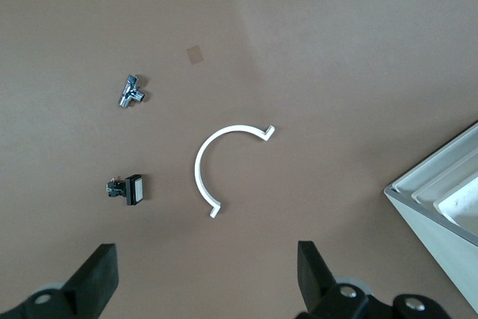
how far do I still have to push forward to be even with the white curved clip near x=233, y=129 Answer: 0.396 meters
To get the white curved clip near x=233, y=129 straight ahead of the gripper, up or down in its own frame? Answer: up
